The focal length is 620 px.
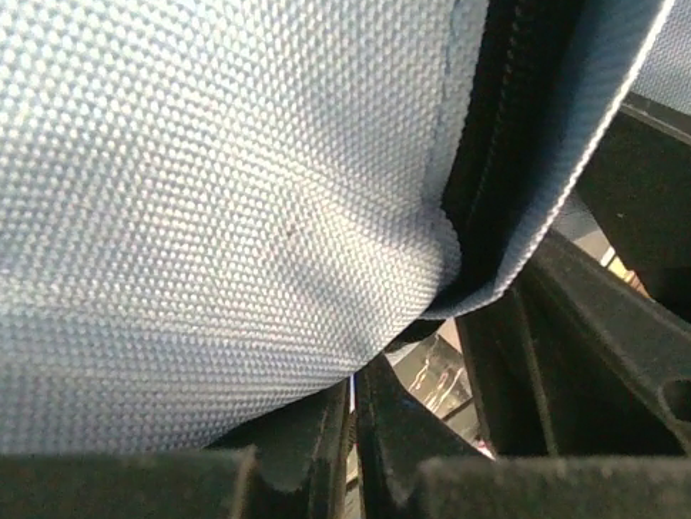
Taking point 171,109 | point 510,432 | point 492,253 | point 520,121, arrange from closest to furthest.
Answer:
point 171,109
point 520,121
point 492,253
point 510,432

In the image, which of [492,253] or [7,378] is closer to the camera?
[7,378]

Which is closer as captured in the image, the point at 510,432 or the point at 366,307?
the point at 366,307

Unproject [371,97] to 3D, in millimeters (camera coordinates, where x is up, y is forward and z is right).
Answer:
(24, 92, 4)

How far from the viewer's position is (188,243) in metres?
0.09

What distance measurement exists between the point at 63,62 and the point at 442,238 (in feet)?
0.23

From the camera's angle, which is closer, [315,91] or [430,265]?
[315,91]

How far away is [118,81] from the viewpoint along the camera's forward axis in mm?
73

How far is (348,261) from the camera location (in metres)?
0.10

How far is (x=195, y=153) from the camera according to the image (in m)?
0.08

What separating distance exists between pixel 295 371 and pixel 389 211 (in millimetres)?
32

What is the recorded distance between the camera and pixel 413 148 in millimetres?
101

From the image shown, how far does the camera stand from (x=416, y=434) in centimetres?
8.4

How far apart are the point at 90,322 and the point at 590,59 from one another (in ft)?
0.26

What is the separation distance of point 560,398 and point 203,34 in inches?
4.02

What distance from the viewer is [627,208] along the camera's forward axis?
0.546ft

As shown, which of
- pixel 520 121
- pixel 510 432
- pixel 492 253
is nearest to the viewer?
pixel 520 121

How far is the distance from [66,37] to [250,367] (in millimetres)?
53

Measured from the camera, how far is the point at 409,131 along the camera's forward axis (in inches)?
3.89

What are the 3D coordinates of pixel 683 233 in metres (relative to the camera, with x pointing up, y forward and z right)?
(0.007, 0.158, 0.088)

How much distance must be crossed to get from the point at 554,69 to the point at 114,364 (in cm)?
7.7

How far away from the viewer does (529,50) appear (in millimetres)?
92

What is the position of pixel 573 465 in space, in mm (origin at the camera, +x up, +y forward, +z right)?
(-11, 33, 13)
